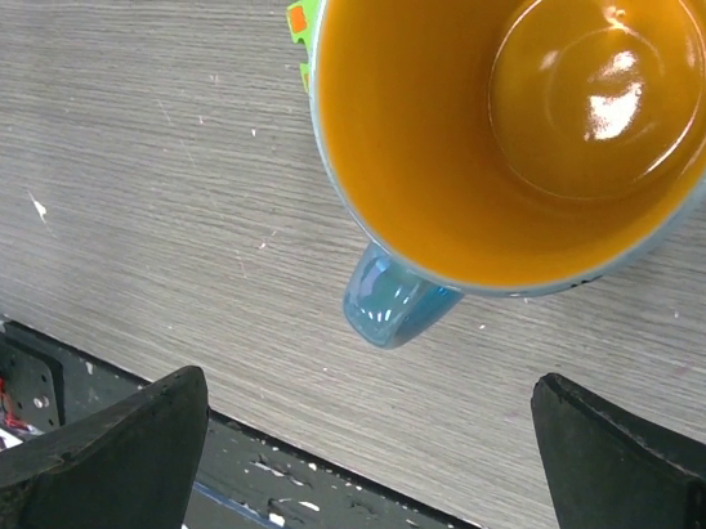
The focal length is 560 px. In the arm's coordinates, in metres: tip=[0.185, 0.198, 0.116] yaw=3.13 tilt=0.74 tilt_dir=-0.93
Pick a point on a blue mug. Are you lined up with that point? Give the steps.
Blue mug: at (532, 121)
Where the gripper would land if lowered straight down: (494, 291)
Error right in the picture ~ 0.014 m
Error up in the picture ~ 0.069 m
Picture right, in the arm's axes = (cos(yaw), sin(yaw)) = (cos(3.13), sin(3.13)) = (-1.000, 0.012)
Picture up, in the arm's axes = (-sin(yaw), cos(yaw)) = (-0.012, -1.000)
Move = error right * picture right + error up * picture up = 0.014 * (-1.000, 0.012) + 0.069 * (-0.012, -1.000) = (-0.015, -0.069) m
New position = tip + move = (0.185, 0.198) + (-0.015, -0.069) = (0.170, 0.129) m
Length of the move = sqrt((-0.015)**2 + (-0.069)**2) = 0.071 m
Lined up (within 0.02 m)? 0.071 >= 0.02, so no
